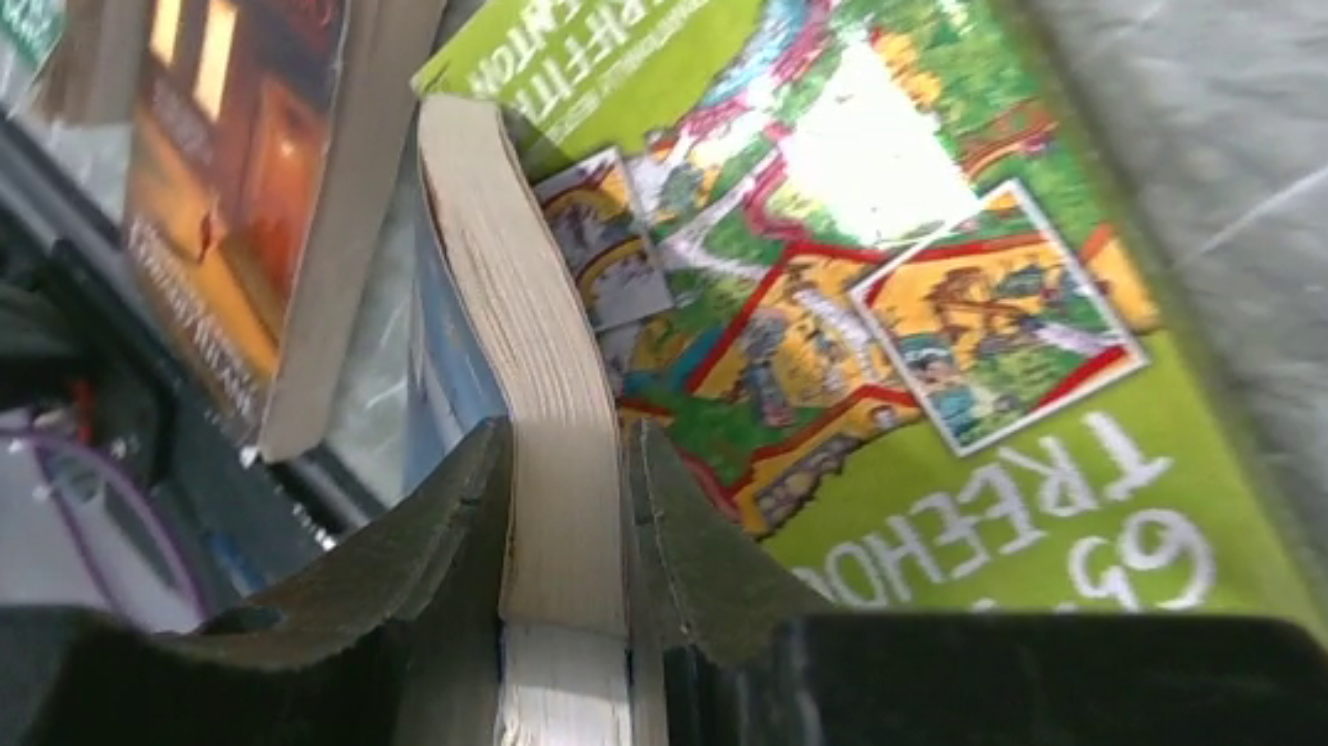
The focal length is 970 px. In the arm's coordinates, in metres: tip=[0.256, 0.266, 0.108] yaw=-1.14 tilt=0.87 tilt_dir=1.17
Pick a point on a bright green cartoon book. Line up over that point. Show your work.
Bright green cartoon book: at (818, 181)
Going straight down, the gripper lands at: (793, 342)
Gap right in the picture ≈ 0.003 m
Gap up in the picture ≈ 0.034 m
Picture right, in the arm's axes = (cos(yaw), sin(yaw)) = (cos(-1.14), sin(-1.14)) = (0.418, -0.909)
Picture up, in the arm's axes = (-sin(yaw), cos(yaw)) = (0.909, 0.418)
Move = gap right × picture right + gap up × picture up = 0.003 × (0.418, -0.909) + 0.034 × (0.909, 0.418) = (0.032, 0.011) m
Goal = tip + move = (0.256, 0.266) + (0.032, 0.011) = (0.288, 0.277) m
Length of the move = √(0.032² + 0.011²) = 0.034 m
Lined up to begin with (within 0.02 m)? 0.034 ≥ 0.02, so no
